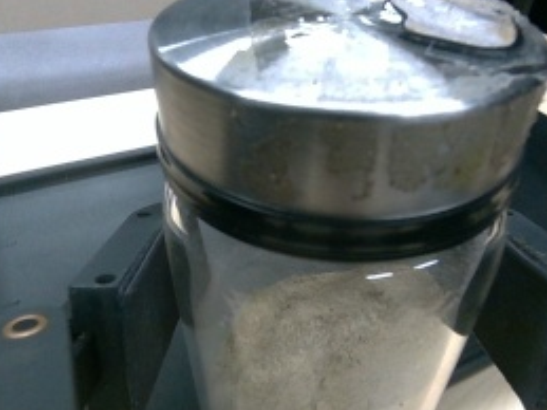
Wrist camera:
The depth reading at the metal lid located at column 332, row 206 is 0.045 metres.
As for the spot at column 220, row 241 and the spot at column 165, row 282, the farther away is the spot at column 165, row 282.
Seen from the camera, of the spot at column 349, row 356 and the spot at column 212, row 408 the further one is the spot at column 212, row 408.
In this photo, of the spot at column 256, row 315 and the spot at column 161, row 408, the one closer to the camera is the spot at column 256, row 315.
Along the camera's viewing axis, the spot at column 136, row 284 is 0.073 metres out.
